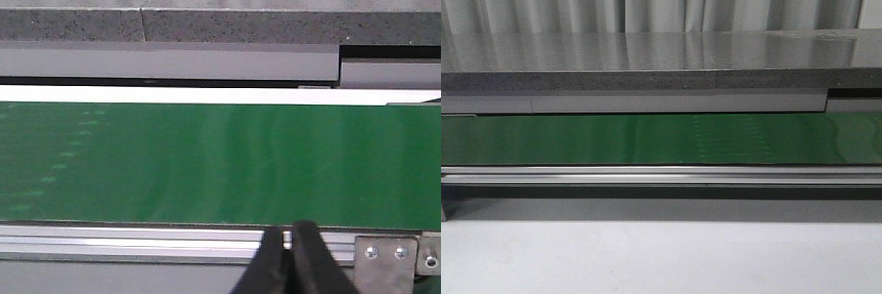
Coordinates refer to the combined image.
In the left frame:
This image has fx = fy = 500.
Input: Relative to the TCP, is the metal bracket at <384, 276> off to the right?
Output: yes
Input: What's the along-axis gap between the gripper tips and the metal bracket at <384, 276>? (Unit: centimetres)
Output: 13.8
